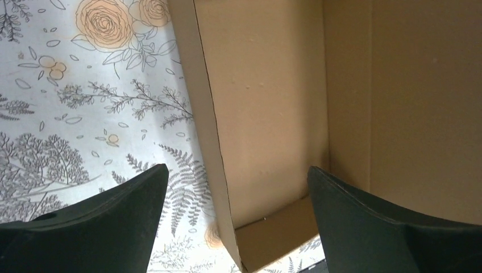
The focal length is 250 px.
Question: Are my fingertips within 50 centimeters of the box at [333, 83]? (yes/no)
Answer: Yes

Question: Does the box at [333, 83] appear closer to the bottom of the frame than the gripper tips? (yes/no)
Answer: No

